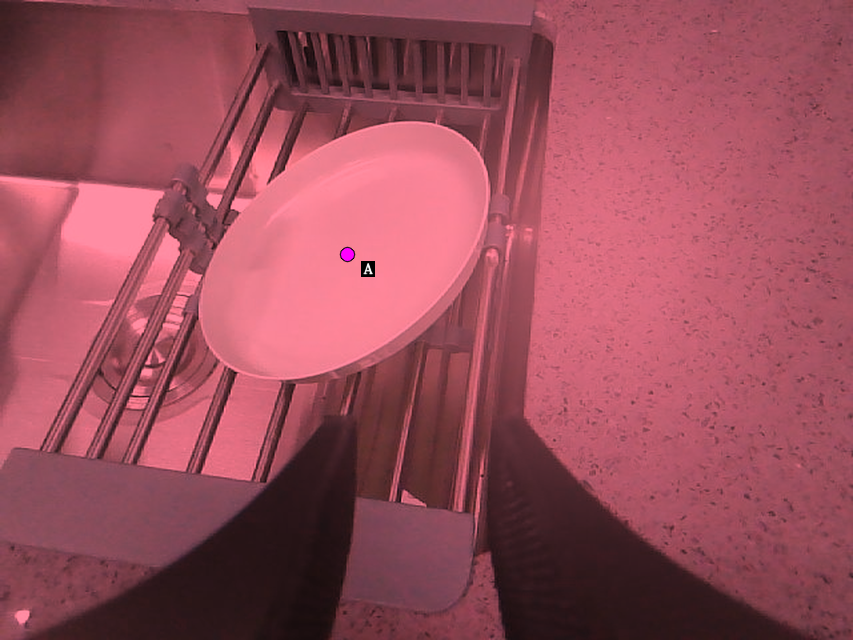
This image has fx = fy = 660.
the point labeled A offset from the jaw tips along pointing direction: 26.4 centimetres
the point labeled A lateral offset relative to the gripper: 4.2 centimetres to the left
